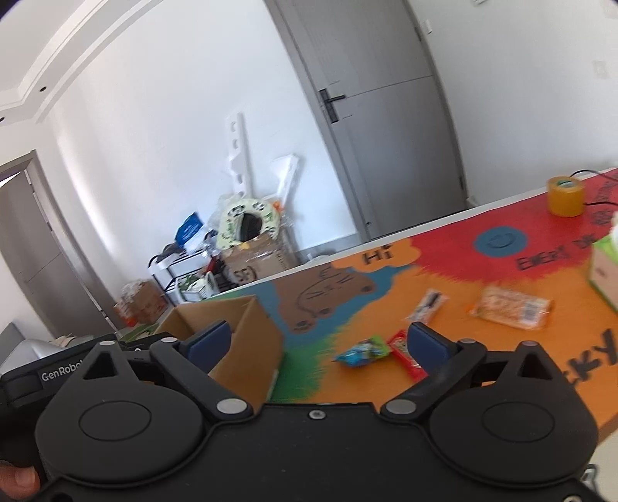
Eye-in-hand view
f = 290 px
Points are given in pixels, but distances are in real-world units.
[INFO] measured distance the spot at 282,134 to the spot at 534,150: 1.4 m
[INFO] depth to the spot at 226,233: 1.7 m
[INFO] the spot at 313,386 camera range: 0.3 m
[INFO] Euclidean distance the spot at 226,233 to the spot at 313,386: 1.5 m
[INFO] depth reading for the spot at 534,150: 0.9 m
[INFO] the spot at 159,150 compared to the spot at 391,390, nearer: the spot at 391,390
